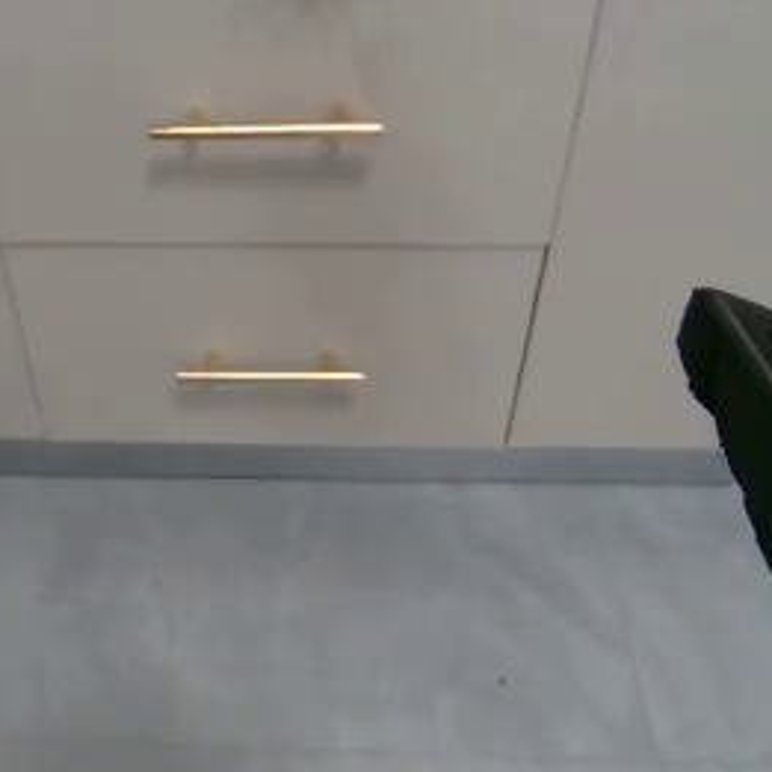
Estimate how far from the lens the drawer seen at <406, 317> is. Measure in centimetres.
71.3 centimetres
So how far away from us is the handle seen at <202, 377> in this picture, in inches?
29.3 inches
